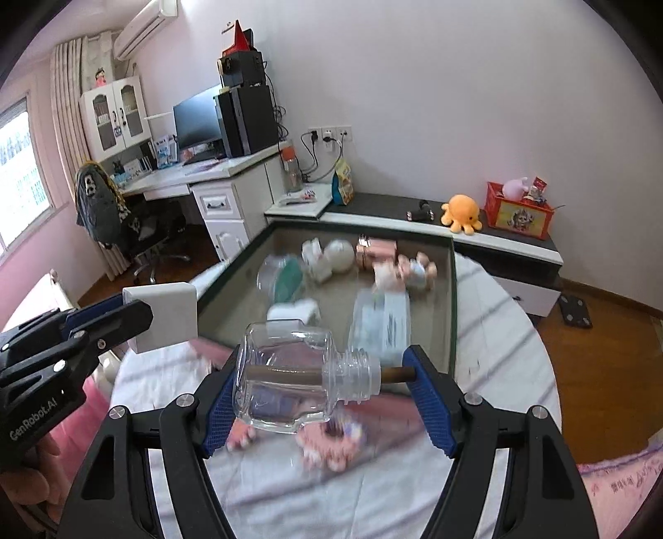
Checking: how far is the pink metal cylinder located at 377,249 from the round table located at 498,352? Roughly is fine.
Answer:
Approximately 0.20 metres.
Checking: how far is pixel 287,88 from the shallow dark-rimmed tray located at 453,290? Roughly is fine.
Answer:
Approximately 1.41 metres.
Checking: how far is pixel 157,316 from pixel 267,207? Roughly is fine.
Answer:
Approximately 1.22 metres.
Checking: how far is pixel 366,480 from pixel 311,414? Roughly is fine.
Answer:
Approximately 0.14 metres.
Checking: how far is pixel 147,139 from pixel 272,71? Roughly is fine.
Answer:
Approximately 1.45 metres.
